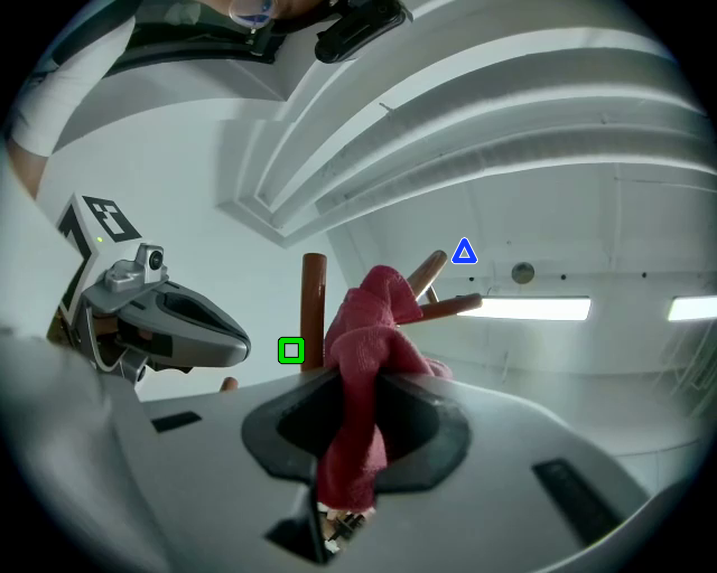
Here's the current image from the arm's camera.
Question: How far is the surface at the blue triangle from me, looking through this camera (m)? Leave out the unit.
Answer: 1.50

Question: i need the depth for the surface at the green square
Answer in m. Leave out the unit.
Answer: 1.32

